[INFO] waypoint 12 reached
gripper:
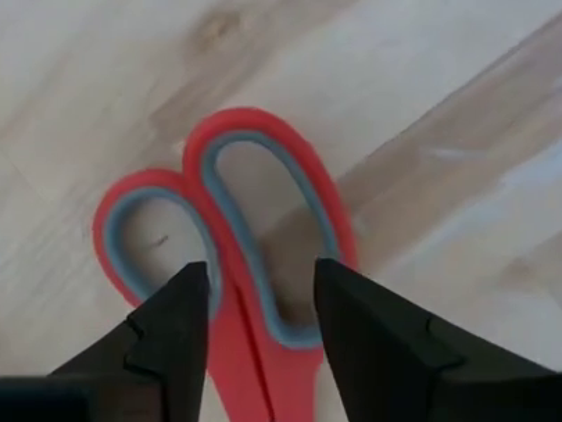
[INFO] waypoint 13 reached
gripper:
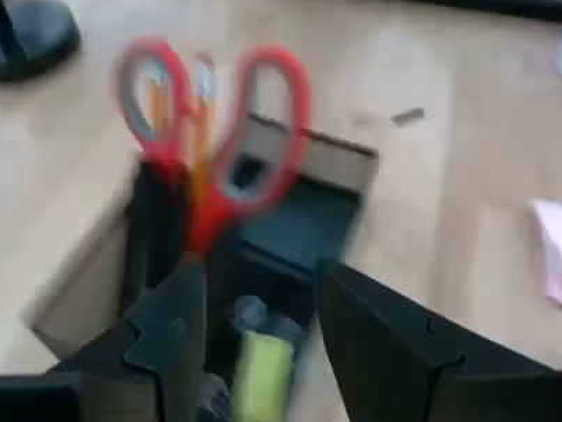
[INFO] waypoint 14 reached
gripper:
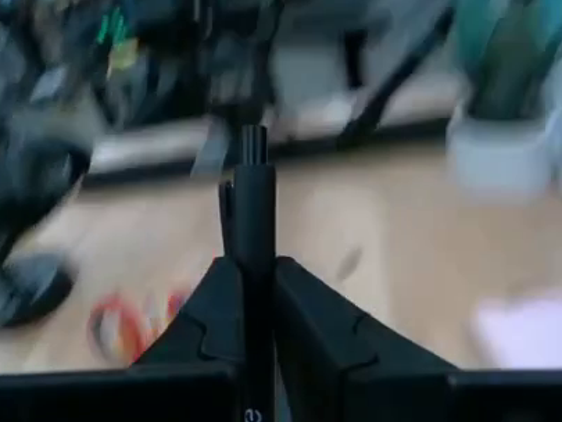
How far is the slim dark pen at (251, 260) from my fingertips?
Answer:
0.4 inches
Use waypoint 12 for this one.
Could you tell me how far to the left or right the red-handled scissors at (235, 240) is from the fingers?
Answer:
0.2 inches to the left
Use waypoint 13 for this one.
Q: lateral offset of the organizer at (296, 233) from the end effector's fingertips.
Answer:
1.9 inches to the right
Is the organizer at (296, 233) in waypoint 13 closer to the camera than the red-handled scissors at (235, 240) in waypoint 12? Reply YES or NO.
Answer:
NO
